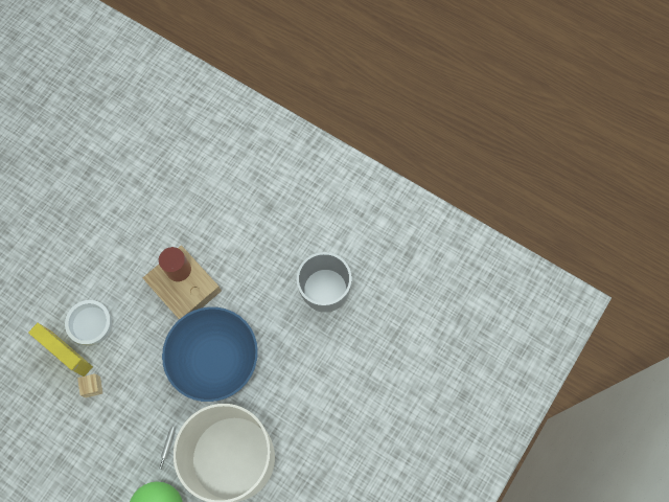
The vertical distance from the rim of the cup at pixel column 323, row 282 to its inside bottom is 5.6 centimeters.
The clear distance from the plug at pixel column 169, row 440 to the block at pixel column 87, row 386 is 10.3 centimeters.
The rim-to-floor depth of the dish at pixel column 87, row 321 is 1.5 centimeters.
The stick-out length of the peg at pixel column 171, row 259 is 4.6 centimeters.
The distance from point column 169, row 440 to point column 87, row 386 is 12.8 centimeters.
